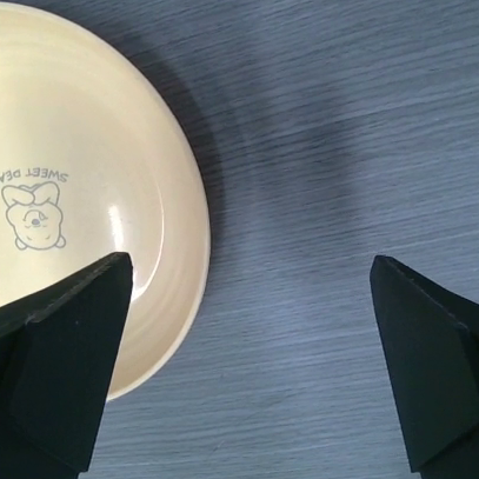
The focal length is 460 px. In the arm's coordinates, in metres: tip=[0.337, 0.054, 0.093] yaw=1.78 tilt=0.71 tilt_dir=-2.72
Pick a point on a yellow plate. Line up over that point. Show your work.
Yellow plate: pixel (20, 185)
Where the gripper would land: (279, 218)
Gap right in the picture ≈ -0.127 m
Gap up in the picture ≈ 0.015 m
Picture right, in the arm's axes = (cos(yaw), sin(yaw)) = (cos(1.78), sin(1.78)) = (-0.208, 0.978)
Picture up, in the arm's axes = (-sin(yaw), cos(yaw)) = (-0.978, -0.208)
Move = gap right × picture right + gap up × picture up = -0.127 × (-0.208, 0.978) + 0.015 × (-0.978, -0.208) = (0.012, -0.127) m
Target = tip + move = (0.337, 0.054) + (0.012, -0.127) = (0.349, -0.073) m
Distance to move = √(0.012² + (-0.127)²) = 0.128 m
Lined up before the move (within 0.02 m)? 0.128 ≥ 0.02, so no
